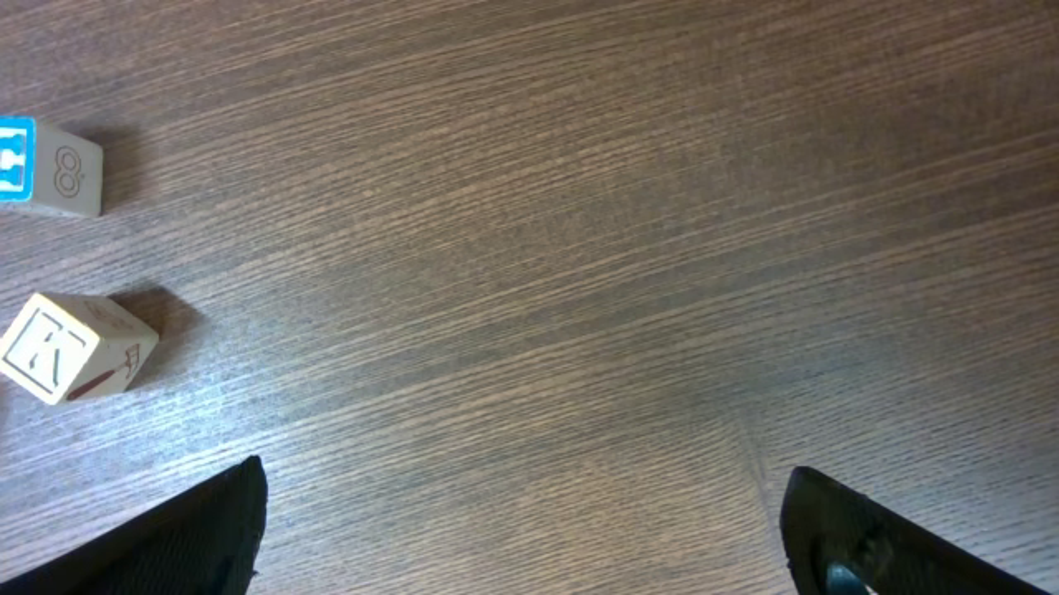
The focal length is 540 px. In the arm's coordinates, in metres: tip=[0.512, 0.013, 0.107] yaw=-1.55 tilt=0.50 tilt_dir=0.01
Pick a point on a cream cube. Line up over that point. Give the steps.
Cream cube: pixel (78, 344)
Spot straight below the gripper: (524, 406)
Offset right in the picture ≈ -0.156 m
Offset up in the picture ≈ 0.024 m
Picture right, in the arm's axes = (cos(yaw), sin(yaw)) = (cos(-1.55), sin(-1.55)) = (0.021, -1.000)
Picture up, in the arm's axes = (-sin(yaw), cos(yaw)) = (1.000, 0.021)
Move = offset right · picture right + offset up · picture up = -0.156 · (0.021, -1.000) + 0.024 · (1.000, 0.021) = (0.021, 0.157) m
Target = tip + move = (0.512, 0.013) + (0.021, 0.157) = (0.533, 0.170) m
Distance to move = √(0.021² + 0.157²) = 0.158 m
Lined up to begin with (within 0.02 m)? 0.158 ≥ 0.02, so no
